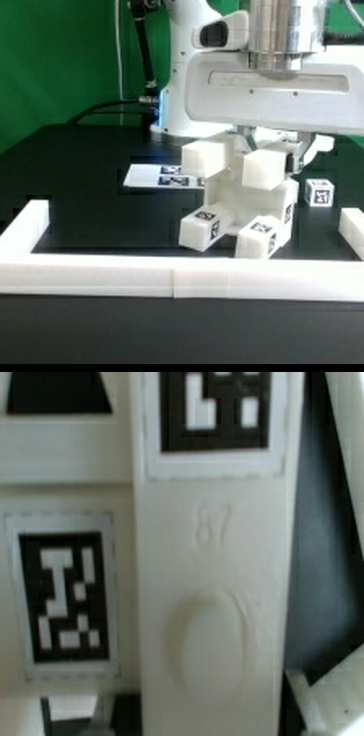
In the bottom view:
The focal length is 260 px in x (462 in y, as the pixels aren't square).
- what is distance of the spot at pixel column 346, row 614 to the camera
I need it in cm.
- 17.8 cm.
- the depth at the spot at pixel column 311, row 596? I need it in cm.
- 17.6 cm.
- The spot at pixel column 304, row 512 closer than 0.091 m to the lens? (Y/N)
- N.
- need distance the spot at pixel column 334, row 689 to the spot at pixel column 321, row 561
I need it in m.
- 0.052 m.
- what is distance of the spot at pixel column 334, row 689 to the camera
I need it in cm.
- 17.7 cm.
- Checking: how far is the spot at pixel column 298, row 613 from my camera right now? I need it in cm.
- 17.8 cm.
